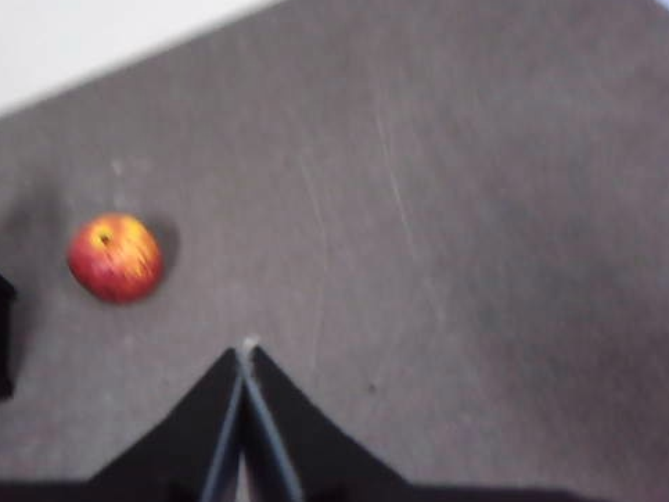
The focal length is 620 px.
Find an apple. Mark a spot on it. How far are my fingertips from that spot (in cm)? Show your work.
Where the fingertips would meet: at (245, 363), depth ~ 13.4 cm
Apple: at (114, 257), depth ~ 49.7 cm
Ahead = object depth - fingertip depth = 49.7 - 13.4 = 36.3 cm
Right of the fingertips ~ -10.5 cm
Down from the fingertips ~ -1.4 cm
Straight-line distance = sqrt(ahead**2 + right**2 + down**2) = sqrt(36.3**2 + (-10.5)**2 + (-1.4)**2) = 37.8 cm
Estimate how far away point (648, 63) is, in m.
0.53
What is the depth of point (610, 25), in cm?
56.5
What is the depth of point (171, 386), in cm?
48.6
